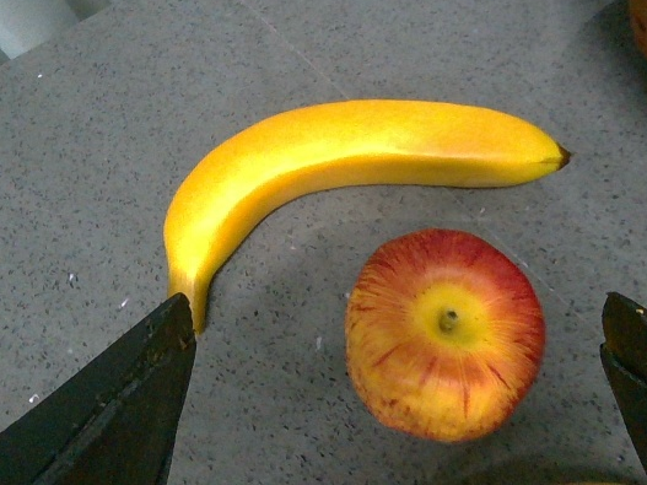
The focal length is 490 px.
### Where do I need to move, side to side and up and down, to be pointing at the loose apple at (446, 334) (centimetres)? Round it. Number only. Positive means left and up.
-2, -4

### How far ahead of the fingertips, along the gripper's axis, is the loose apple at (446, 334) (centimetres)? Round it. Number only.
3

